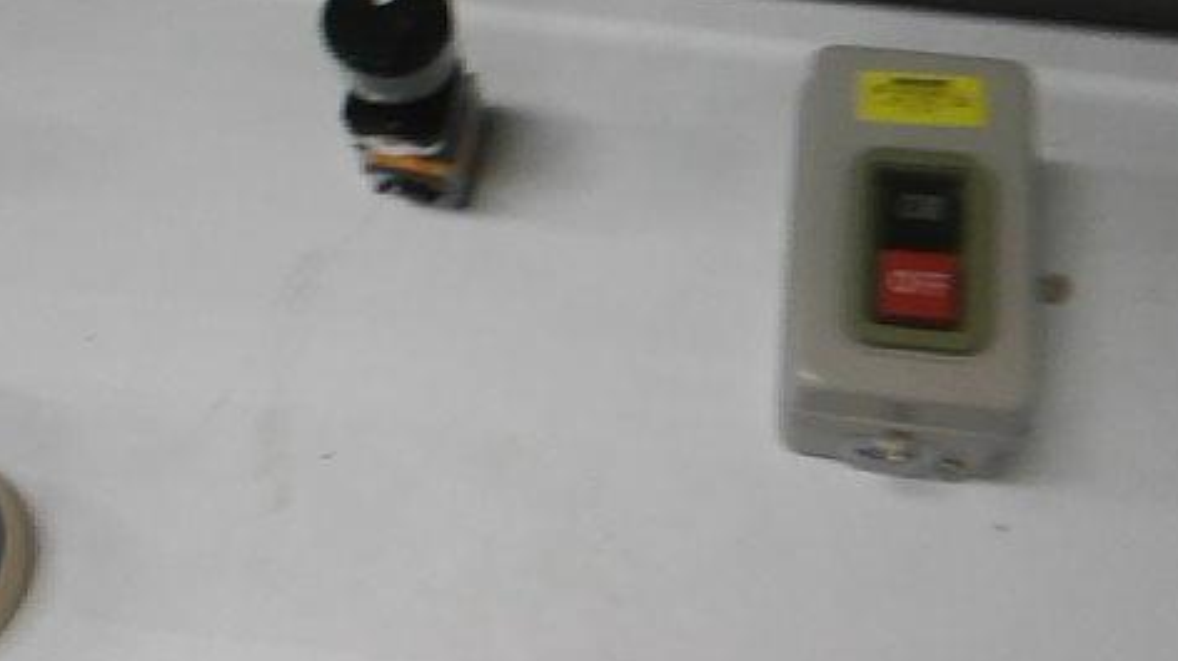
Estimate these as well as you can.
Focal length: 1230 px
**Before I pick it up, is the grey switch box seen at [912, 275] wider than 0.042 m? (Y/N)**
Y

